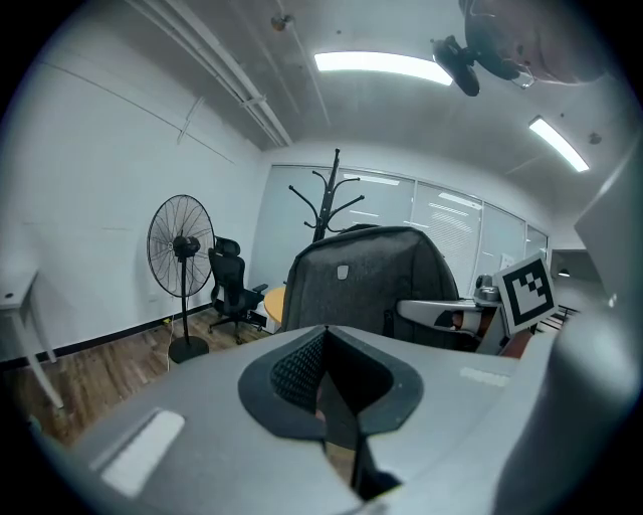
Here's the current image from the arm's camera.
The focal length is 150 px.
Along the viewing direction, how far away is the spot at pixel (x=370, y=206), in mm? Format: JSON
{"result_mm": 1823}

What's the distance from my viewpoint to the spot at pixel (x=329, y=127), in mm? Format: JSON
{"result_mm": 1821}

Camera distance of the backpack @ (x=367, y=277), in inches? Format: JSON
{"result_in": 9}

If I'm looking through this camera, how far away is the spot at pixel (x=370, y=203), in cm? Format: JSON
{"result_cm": 182}

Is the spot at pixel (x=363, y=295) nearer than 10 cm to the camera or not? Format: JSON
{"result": false}

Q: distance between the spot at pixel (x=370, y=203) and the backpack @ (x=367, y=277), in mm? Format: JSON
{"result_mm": 1817}

